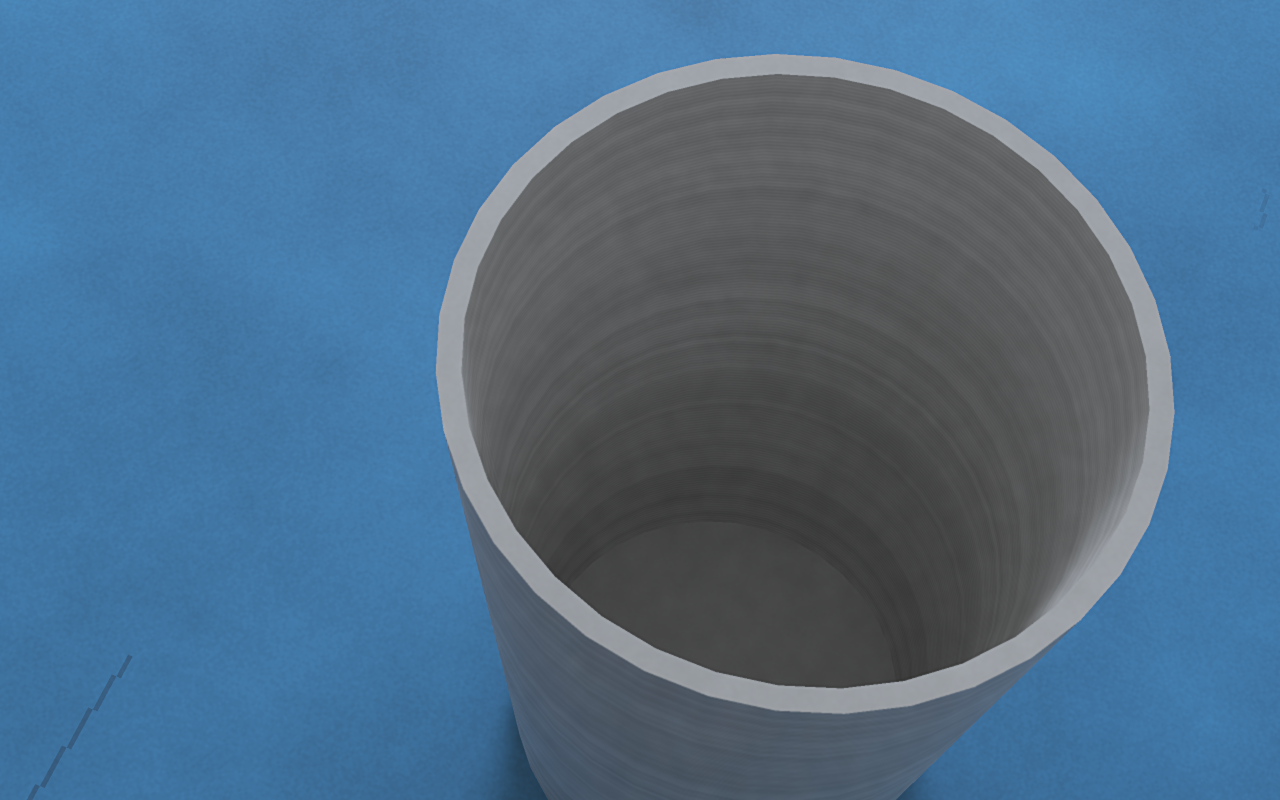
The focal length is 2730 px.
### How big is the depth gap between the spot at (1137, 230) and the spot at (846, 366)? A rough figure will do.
With the spot at (846, 366) set to zero depth, the spot at (1137, 230) sits at 76 mm.

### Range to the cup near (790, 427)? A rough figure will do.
In this image, the depth of the cup near (790, 427) is roughly 406 mm.

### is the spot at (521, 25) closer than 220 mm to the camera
no

